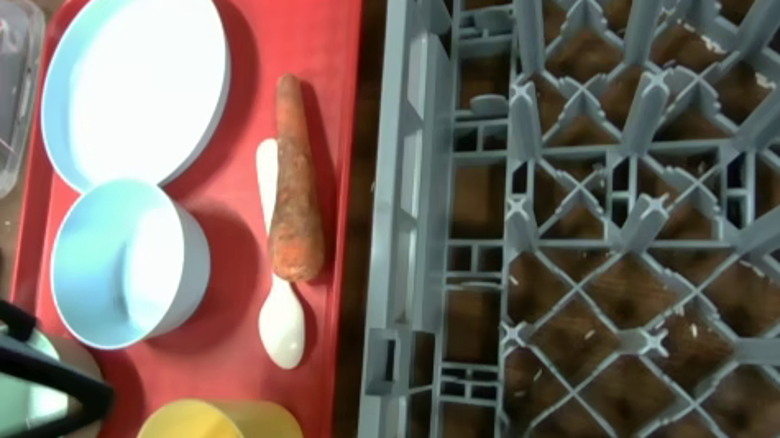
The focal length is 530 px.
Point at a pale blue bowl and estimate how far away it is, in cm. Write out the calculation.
Position in the image: (127, 266)
Edges: (52, 288), (202, 232)
Size in pixels = √((202 − 52)² + (288 − 232)²) = 160 px
Real size ≈ 11.9 cm
Distance = focal length × real size / size in pixels = 530 × 11.9 / 160 = 39.4 cm
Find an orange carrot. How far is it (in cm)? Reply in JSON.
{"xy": [298, 173], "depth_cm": 34.1}
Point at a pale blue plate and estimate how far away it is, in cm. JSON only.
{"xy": [142, 84], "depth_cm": 42.4}
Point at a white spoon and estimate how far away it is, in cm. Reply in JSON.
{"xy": [281, 325], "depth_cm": 35.2}
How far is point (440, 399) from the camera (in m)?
0.30
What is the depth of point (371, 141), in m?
0.35
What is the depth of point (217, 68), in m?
0.39
